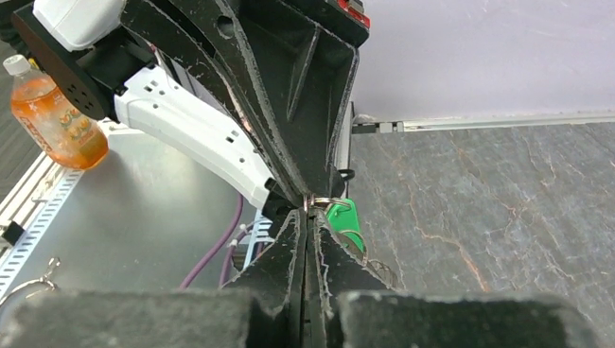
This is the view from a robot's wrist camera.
what is distance of the spot at pixel column 557, row 89 to the camera
Answer in a sentence. -> The distance from the camera to the spot at pixel column 557, row 89 is 669 mm.
Figure out the depth difference between the spot at pixel column 13, row 136 and the closer spot at pixel column 410, row 60
Answer in a sentence. -> How much farther the spot at pixel column 13, row 136 is than the spot at pixel column 410, row 60 from the camera: 1626 mm.
Any idea how far the spot at pixel column 444, row 142 is from the spot at pixel column 557, row 89? Answer in a sentence. -> The spot at pixel column 444, row 142 and the spot at pixel column 557, row 89 sit about 223 mm from each other.
Depth estimate for the spot at pixel column 611, row 95, please. Answer in a sentence. -> Seen from the camera, the spot at pixel column 611, row 95 lies at a depth of 667 mm.
